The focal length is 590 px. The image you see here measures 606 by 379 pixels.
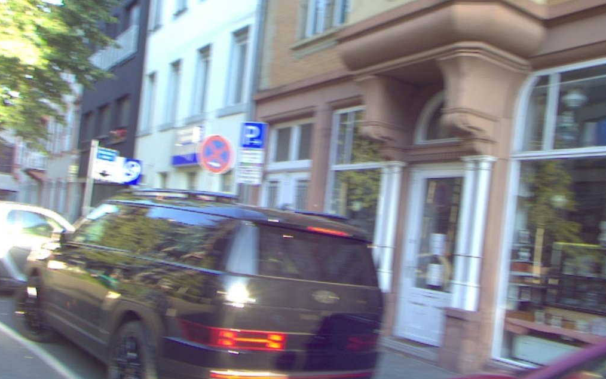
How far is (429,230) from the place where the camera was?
943 cm

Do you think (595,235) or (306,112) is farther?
(595,235)

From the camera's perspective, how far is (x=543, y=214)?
519 inches

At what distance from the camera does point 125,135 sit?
21.5 meters

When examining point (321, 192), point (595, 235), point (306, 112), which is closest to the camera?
point (321, 192)

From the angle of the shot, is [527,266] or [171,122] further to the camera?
[171,122]

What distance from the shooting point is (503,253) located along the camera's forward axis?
25.9 ft

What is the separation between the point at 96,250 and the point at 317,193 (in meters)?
6.38

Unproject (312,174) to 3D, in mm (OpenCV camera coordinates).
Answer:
(183, -271, 11516)

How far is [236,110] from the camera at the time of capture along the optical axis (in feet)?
47.8

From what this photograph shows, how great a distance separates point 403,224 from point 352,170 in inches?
77.5

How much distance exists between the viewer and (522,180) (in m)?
8.04

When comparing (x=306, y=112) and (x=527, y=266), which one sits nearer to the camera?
(x=527, y=266)

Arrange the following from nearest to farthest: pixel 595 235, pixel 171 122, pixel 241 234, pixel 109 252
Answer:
pixel 241 234
pixel 109 252
pixel 595 235
pixel 171 122

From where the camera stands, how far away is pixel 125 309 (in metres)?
4.50

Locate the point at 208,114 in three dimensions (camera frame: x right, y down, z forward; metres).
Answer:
(-2.56, -1.93, 16.00)

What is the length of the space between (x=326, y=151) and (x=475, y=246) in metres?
4.29

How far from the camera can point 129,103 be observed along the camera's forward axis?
21.4 metres

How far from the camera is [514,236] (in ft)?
26.4

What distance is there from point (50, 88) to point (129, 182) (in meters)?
4.83

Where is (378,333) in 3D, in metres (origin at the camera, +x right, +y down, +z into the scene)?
(0.58, 1.07, 4.54)

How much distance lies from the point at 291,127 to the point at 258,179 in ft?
11.7

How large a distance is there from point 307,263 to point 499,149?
370cm
